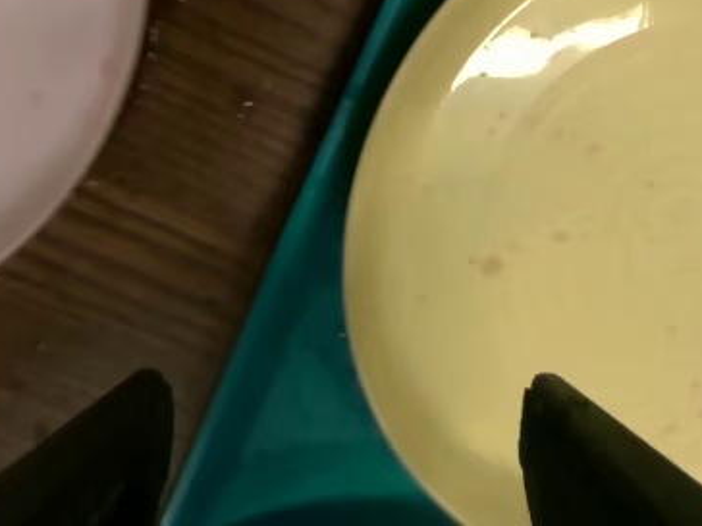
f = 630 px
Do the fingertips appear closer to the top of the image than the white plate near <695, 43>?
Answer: no
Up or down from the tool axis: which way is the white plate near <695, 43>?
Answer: up
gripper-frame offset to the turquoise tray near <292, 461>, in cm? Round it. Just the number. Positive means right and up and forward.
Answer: [-1, -8, 5]
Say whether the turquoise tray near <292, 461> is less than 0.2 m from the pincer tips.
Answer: yes
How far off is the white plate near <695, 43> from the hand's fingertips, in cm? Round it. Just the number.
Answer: 13
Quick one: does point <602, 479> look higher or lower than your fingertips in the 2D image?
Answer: lower
